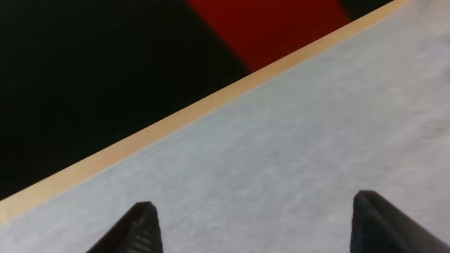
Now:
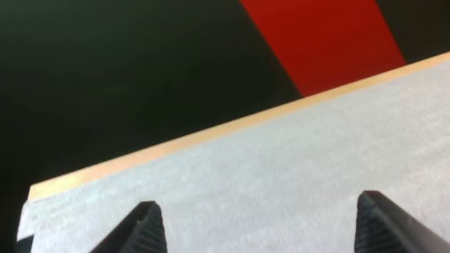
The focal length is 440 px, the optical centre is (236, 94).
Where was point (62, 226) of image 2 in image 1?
out of view
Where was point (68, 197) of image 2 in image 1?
out of view
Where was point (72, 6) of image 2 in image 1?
out of view
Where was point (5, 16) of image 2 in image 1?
out of view
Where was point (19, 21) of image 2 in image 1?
out of view
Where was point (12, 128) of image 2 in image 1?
out of view
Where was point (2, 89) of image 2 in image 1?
out of view
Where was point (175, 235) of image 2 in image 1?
out of view
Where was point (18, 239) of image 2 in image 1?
out of view
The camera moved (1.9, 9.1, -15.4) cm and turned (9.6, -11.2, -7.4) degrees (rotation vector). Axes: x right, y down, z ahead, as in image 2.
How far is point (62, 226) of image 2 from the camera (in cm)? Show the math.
Match in image 1: out of view, so can't triangulate
Depth by eye ≈ 63.5 cm
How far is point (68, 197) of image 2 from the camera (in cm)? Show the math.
Match in image 1: out of view, so can't triangulate
Depth by eye ≈ 69.0 cm
